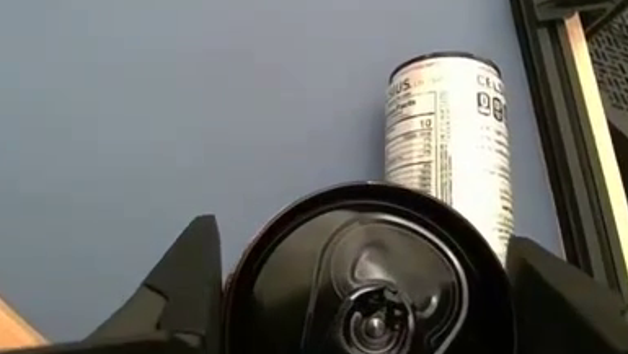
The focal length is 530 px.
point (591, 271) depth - 23.8 centimetres
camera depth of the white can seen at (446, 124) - 22.8 centimetres
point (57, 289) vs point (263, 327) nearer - point (263, 327)
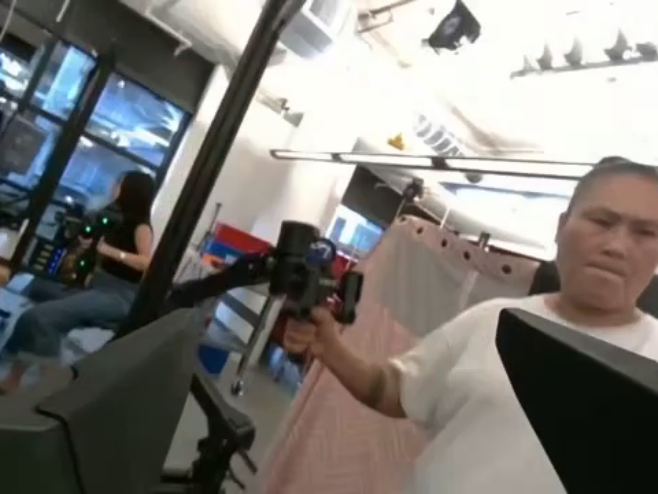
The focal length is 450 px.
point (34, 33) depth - 261.4 centimetres
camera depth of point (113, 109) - 312.6 centimetres
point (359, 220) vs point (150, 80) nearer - point (150, 80)
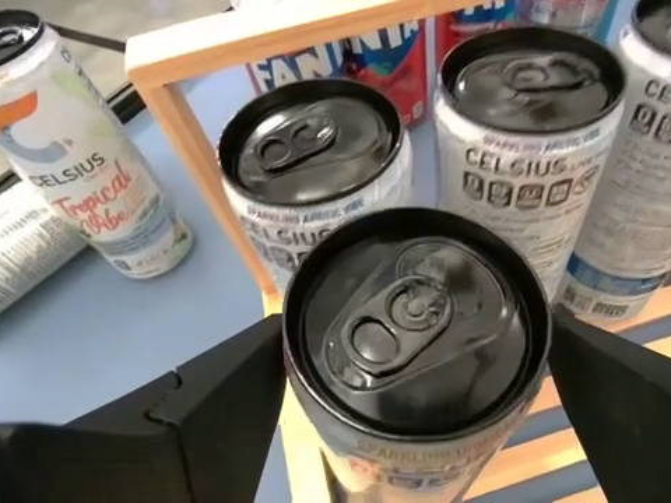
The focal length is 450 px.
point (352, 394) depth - 8.7 centimetres
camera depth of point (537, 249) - 15.2 centimetres
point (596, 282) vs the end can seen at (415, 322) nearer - the end can seen at (415, 322)
